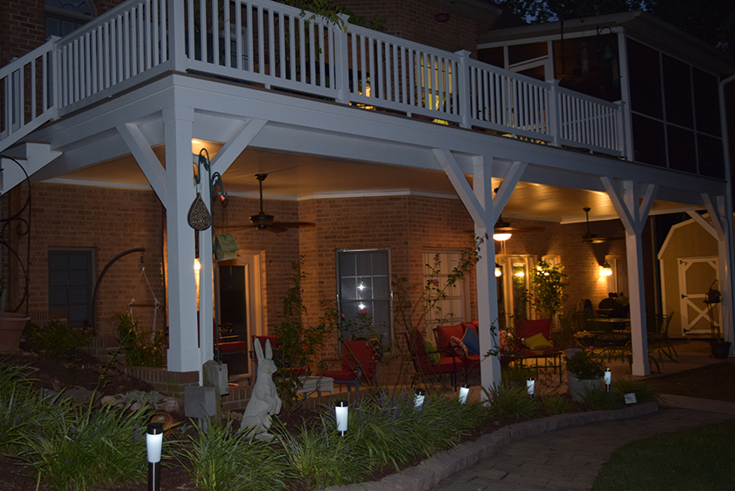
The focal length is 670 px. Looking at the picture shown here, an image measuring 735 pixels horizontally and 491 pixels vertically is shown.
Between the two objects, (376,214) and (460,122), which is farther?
(376,214)

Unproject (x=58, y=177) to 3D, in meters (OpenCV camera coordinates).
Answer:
(-3.86, -0.85, 8.37)

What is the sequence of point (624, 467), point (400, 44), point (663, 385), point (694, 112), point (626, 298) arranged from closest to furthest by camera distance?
point (624, 467), point (400, 44), point (663, 385), point (694, 112), point (626, 298)

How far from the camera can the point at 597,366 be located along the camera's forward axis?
818 cm

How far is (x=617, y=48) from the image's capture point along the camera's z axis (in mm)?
11871

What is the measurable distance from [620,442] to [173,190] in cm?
479

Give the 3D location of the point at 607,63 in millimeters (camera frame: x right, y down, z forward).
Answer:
(4156, -3150, 11750)

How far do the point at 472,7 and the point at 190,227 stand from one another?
8.68m

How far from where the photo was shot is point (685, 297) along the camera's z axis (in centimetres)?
1714

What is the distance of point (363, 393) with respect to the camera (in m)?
7.24

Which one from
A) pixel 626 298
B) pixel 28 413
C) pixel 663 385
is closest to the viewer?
pixel 28 413

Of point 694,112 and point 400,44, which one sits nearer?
point 400,44

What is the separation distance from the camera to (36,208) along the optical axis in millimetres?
8452

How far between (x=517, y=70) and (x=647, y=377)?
20.5 ft

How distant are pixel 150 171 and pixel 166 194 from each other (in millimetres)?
358

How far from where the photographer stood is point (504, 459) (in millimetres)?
5865

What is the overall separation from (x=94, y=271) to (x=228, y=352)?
2.22 m

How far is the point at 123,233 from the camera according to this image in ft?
30.2

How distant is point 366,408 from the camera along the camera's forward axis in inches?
217

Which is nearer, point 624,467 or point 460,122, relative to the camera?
point 624,467

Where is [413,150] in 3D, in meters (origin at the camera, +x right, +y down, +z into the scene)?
(0.54, -1.10, 7.90)

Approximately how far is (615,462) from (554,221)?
10930mm

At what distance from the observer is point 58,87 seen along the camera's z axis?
7.01 m
